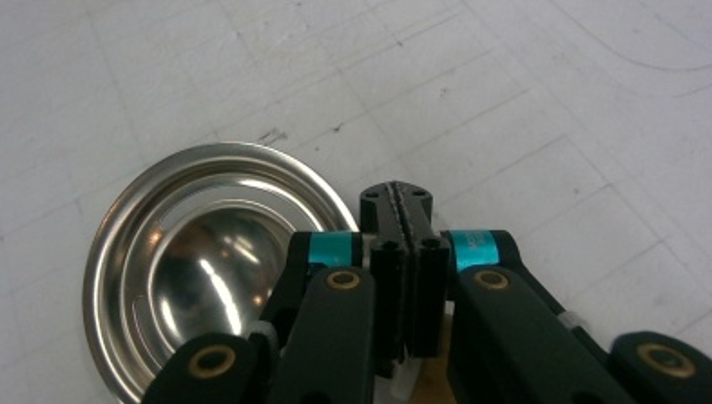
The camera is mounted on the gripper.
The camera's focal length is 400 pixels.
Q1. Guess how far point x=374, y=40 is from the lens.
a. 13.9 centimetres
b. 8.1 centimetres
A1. a.

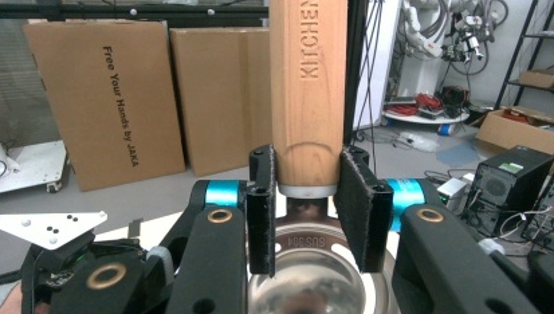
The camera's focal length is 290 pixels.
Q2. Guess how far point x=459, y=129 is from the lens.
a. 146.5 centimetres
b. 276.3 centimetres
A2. b.

